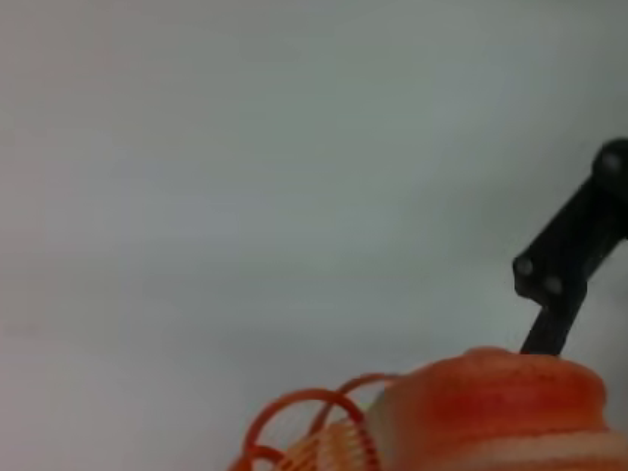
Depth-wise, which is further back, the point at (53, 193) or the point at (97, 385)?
The point at (53, 193).
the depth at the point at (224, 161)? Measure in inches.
16.9 inches.
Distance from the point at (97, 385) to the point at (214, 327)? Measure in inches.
2.0 inches.
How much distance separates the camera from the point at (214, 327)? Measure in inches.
14.8 inches.
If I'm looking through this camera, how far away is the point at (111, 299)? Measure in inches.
15.3 inches.
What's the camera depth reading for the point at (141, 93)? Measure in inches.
18.1 inches.
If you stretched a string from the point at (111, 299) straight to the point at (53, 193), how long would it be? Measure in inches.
2.7 inches.
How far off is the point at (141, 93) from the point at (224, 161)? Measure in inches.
2.6 inches.
